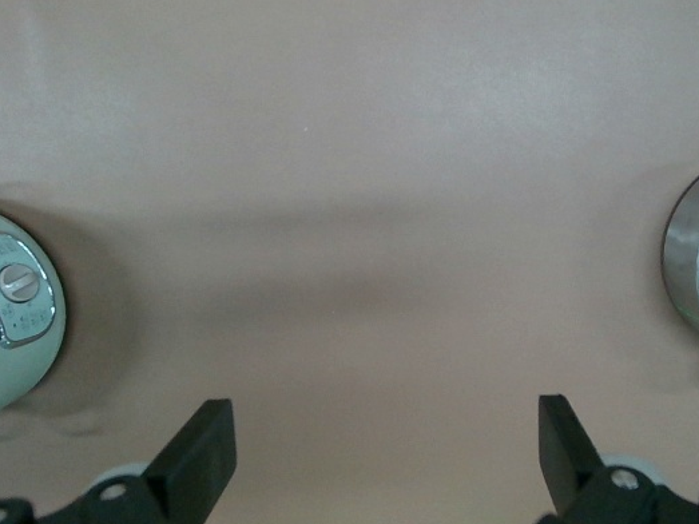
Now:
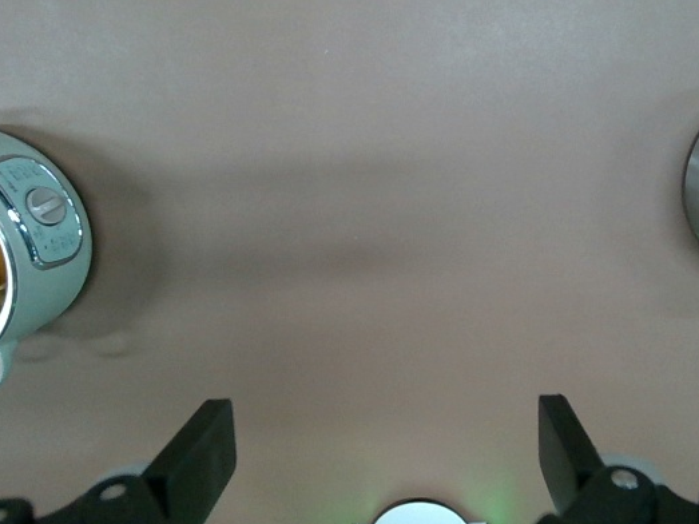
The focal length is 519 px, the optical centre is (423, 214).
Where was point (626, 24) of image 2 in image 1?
[598, 103]
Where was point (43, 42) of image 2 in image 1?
[30, 119]
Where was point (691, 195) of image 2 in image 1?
[670, 268]
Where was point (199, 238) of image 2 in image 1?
[176, 312]
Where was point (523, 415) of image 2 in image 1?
[507, 497]
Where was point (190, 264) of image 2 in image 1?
[165, 338]
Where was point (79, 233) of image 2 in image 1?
[51, 309]
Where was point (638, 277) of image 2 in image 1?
[620, 352]
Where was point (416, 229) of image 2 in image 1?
[394, 303]
